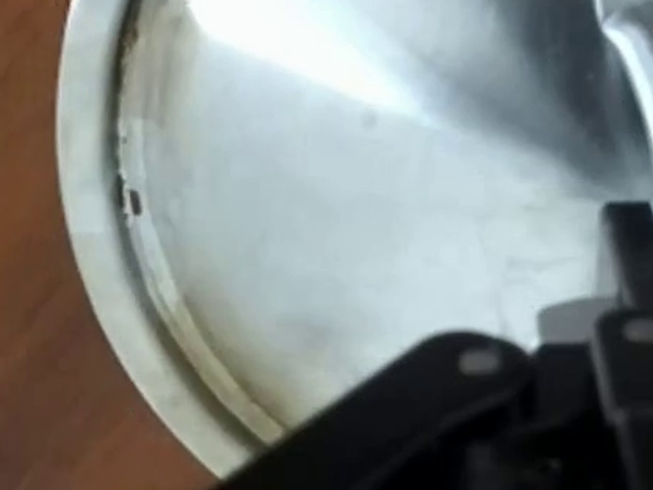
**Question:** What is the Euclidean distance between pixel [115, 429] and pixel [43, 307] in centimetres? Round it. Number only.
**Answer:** 3

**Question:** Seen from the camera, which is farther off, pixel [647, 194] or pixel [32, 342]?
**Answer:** pixel [32, 342]

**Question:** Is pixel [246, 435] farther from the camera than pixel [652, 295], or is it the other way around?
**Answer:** pixel [246, 435]

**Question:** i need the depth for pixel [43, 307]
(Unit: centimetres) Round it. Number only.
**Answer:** 25

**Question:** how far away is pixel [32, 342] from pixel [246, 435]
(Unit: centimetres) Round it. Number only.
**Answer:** 7

